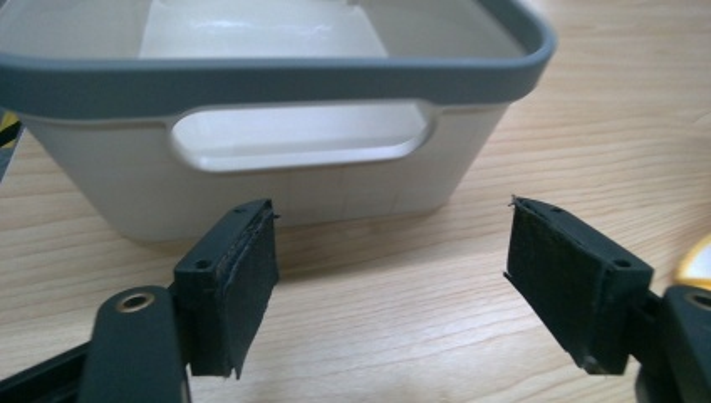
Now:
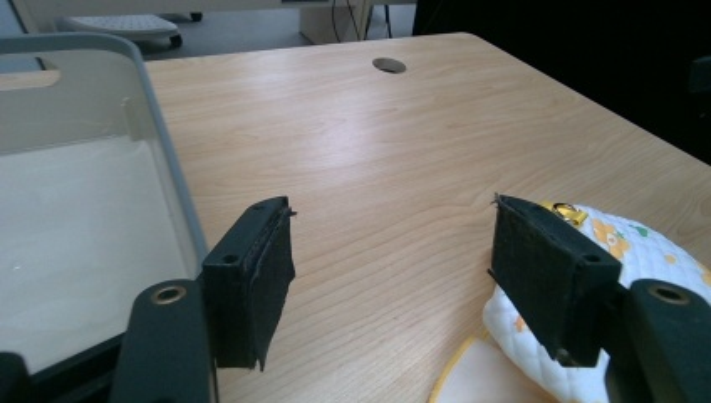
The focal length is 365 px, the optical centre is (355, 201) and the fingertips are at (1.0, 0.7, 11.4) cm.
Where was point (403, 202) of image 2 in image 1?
[615, 104]
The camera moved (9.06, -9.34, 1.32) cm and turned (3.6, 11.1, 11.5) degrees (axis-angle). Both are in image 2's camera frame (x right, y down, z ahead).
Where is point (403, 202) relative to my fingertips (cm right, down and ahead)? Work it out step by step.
In image 1: (615, 104)
Lens distortion: small
With the camera's turn undone = (615, 104) rotated by (-3.6, -11.1, -11.5) degrees = (499, 99)
Disparity in y = 99 - 202 = -103 px
Pixels from centre = 99 - 201 = -102 px
Depth = (focal length · move down - pixels from centre · move ahead) / disparity = (365 · (-9.34) - (-102) · 1.32) / (-103) = (-3409.1 - (-134.64)) / (-103) = -3274.46 / (-103) = 31.8 cm
Right of the camera = (x - centre x) · depth / focal length = (403 - 355) · 31.8 / 365 = 4.2 cm
Down from the camera = (y - centre y) · depth / focal length = (202 - 201) · 31.8 / 365 = 0.1 cm
Offset = (right, down, depth) - fingertips = (4.2, 0.1, 31.8) - (1.0, 0.7, 11.4) = (3.2, -0.6, 20.4) cm
Is that point where the fingertips would close? no
